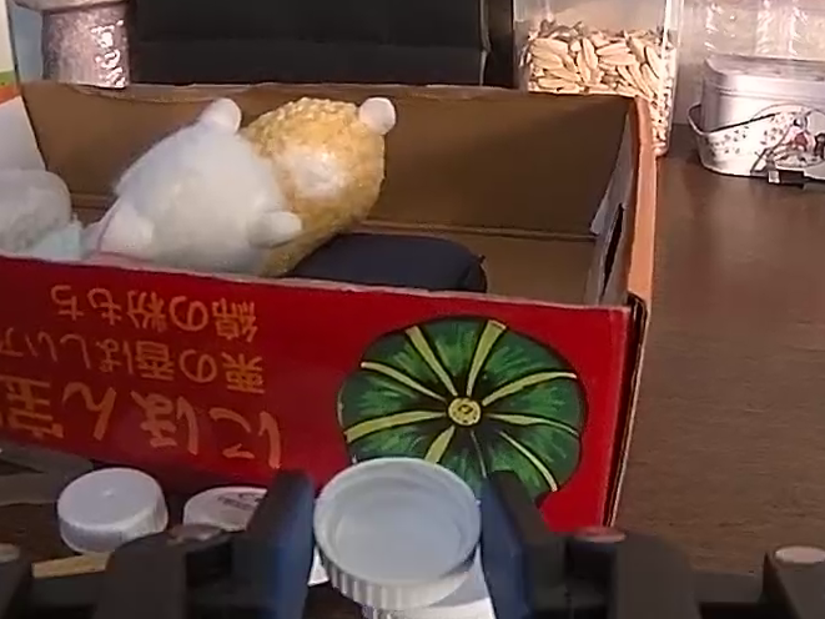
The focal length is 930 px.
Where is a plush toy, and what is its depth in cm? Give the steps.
Pixel: (328, 147)
Edge pixels: (316, 98), (331, 238)
Size in pixels = sqrt((331 - 316)**2 + (238 - 98)**2) = 141 px
Real size ~ 5.2 cm
Distance from the camera = focal length * real size / size in pixels = 930 * 5.2 / 141 = 34.3 cm
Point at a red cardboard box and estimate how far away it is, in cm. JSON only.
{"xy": [196, 378], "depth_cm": 23.1}
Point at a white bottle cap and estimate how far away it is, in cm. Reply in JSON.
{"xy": [106, 508], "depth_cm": 23.0}
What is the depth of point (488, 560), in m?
0.12
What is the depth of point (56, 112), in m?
0.47
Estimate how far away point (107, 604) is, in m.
0.08
